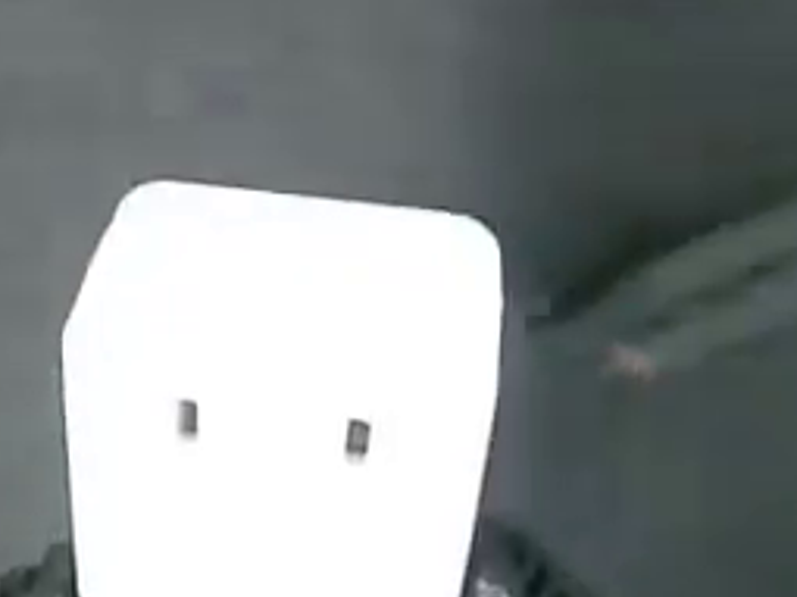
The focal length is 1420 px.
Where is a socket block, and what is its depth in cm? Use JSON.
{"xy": [279, 451], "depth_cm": 11.1}
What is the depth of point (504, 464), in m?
0.178
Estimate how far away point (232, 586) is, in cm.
11.9
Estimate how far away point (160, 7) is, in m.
0.153
